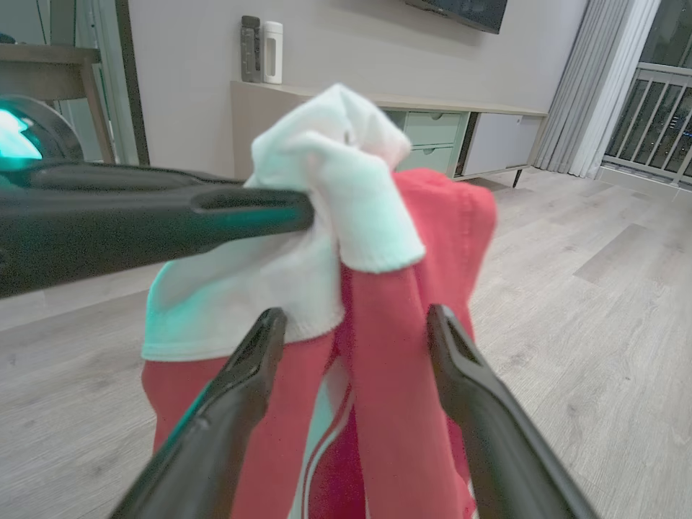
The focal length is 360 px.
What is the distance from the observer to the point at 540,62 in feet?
9.468

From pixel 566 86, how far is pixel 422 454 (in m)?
4.101

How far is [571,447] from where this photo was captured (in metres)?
0.727

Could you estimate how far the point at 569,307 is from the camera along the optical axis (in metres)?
1.244

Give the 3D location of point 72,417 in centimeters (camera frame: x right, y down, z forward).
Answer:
(-51.6, 29.8, 67.2)

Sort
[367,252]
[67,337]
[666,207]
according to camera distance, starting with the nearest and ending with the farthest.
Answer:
[367,252], [67,337], [666,207]

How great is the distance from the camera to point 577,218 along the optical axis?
2.236 metres

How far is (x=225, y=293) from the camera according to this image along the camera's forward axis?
0.438 feet

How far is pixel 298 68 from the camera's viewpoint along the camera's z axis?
1.516 m

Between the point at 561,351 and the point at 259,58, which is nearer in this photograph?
the point at 561,351

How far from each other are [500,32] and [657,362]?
7.238 feet

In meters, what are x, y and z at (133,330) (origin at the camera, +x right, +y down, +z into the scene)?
(-0.525, 0.177, 0.894)

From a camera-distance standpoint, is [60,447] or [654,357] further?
[654,357]

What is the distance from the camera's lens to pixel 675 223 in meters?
2.488

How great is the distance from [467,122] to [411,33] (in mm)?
538

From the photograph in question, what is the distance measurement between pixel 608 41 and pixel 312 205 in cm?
404.3

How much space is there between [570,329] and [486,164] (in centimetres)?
133.3

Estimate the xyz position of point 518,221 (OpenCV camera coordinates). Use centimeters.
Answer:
(97.9, -21.2, 202.7)

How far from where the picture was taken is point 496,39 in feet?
7.661

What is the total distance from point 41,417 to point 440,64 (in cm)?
231.5

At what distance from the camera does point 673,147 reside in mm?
3265

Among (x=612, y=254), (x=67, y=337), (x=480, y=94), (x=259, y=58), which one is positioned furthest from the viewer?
(x=480, y=94)
